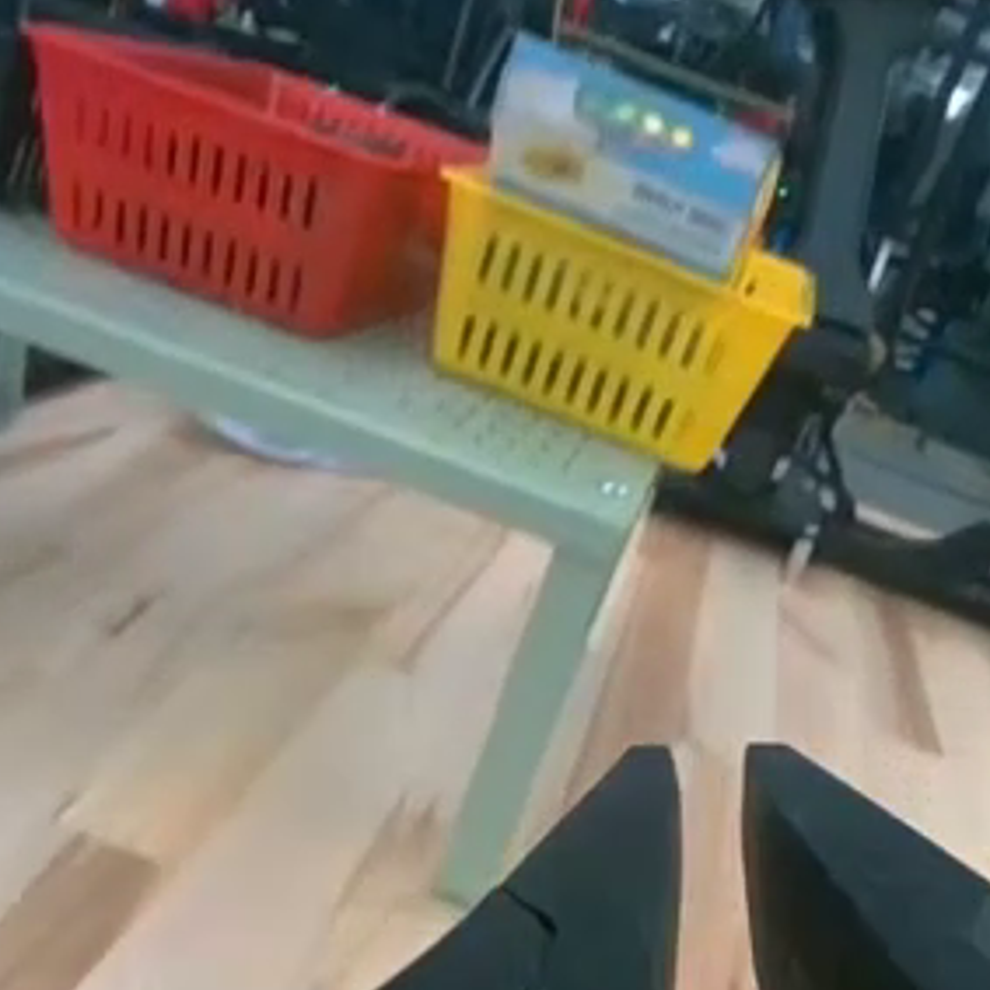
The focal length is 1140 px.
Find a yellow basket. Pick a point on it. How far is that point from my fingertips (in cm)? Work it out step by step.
Where the fingertips would meet: pixel (721, 789), depth ≈ 11.0 cm
Yellow basket: pixel (589, 330), depth ≈ 33.0 cm
Forward = object depth − fingertip depth = 33.0 − 11.0 = 22.0 cm
Right of the fingertips ≈ -1.8 cm
Down from the fingertips ≈ -9.5 cm
Straight-line distance = √(forward² + right² + down²) = √(22.0² + (-1.8)² + (-9.5)²) = 24.0 cm
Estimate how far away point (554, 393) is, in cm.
34.3
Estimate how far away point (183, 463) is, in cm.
56.8
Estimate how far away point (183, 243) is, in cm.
32.9
